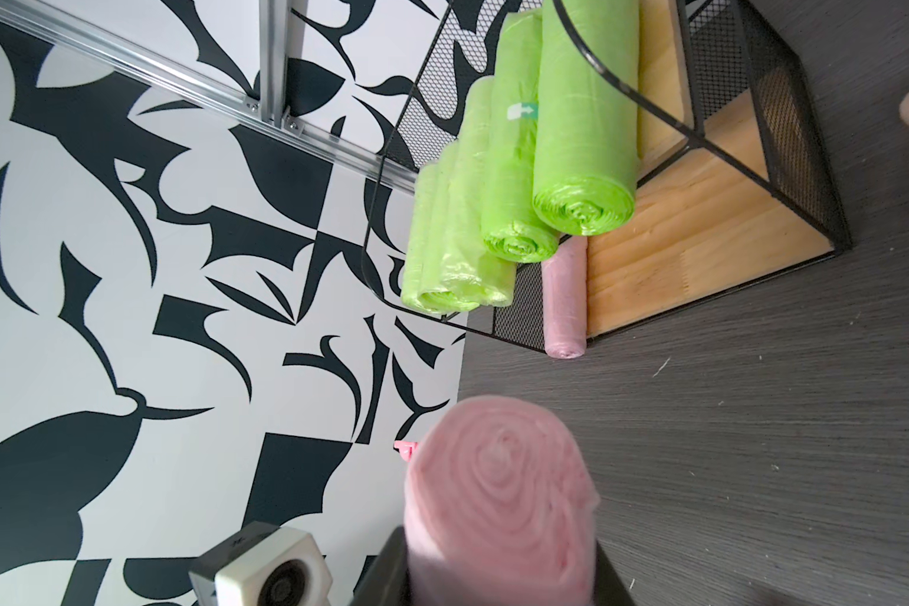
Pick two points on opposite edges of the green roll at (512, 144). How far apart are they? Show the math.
Actual size ≈ 14.9 cm
Endpoints: (504, 22), (521, 262)
Size in pixels = √((521 - 504)² + (262 - 22)²) = 241 px
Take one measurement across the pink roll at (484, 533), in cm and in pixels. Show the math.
Actual size ≈ 3.4 cm
Endpoints: (405, 533), (594, 533)
Size in pixels = 594 - 405 = 189 px
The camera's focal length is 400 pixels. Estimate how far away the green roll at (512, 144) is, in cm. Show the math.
Distance from the camera = focal length · actual size / size in pixels = 400 · 14.9 / 241 = 24.7 cm
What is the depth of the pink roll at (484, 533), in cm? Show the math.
Distance from the camera = focal length · actual size / size in pixels = 400 · 3.4 / 189 = 7.2 cm
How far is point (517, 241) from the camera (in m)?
0.235
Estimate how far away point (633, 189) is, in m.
0.184
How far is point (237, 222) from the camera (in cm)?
64.2
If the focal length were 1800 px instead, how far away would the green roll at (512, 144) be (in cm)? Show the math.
Distance from the camera = focal length · actual size / size in pixels = 1800 · 14.9 / 241 = 111.3 cm
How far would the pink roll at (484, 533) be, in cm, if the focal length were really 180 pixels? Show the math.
Distance from the camera = focal length · actual size / size in pixels = 180 · 3.4 / 189 = 3.2 cm
